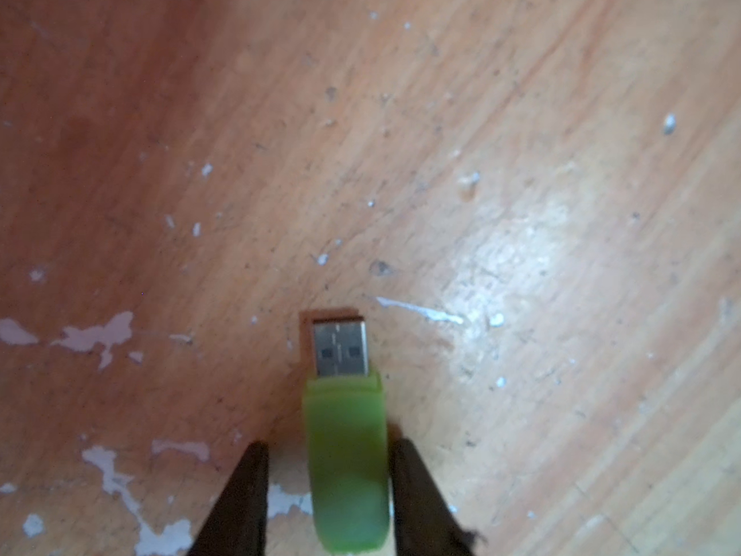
> Let's figure out how wide the uncapped USB drive is. Measure in cm.
1.8 centimeters
> What's your best estimate of how long the uncapped USB drive is in cm?
5.2 centimeters
